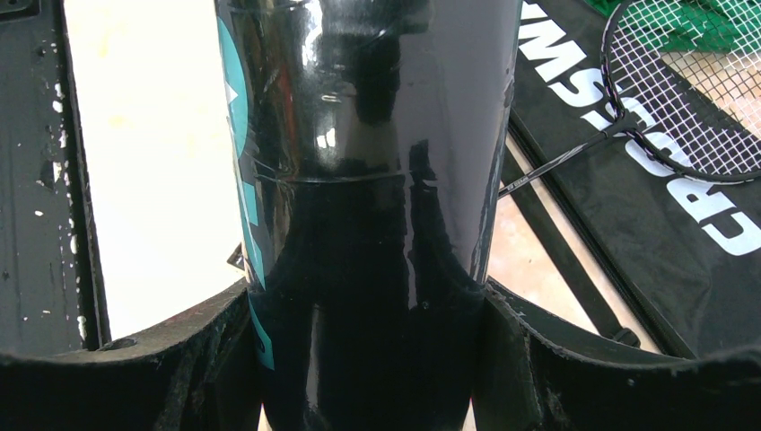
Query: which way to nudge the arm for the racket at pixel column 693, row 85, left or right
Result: Right, as far as I can tell.
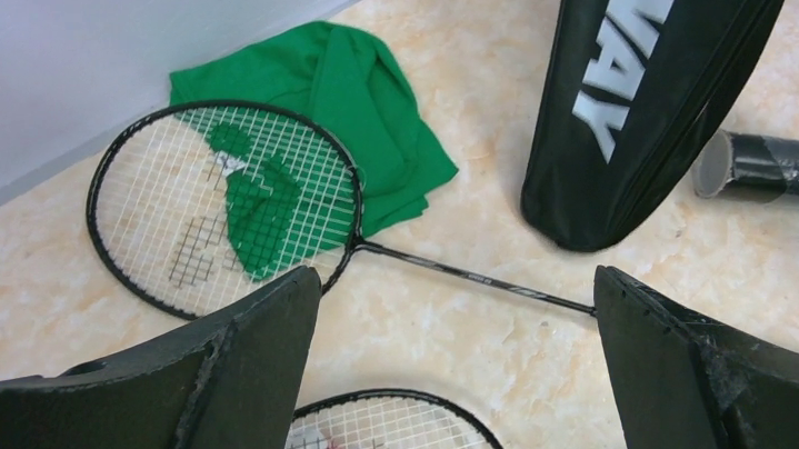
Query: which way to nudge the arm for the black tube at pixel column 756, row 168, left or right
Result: Right, as far as I can tell.
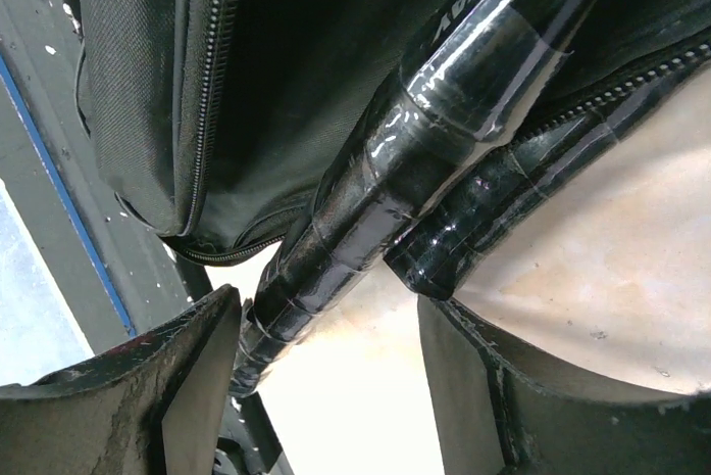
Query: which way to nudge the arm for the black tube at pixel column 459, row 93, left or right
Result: Right, as far as I can tell.
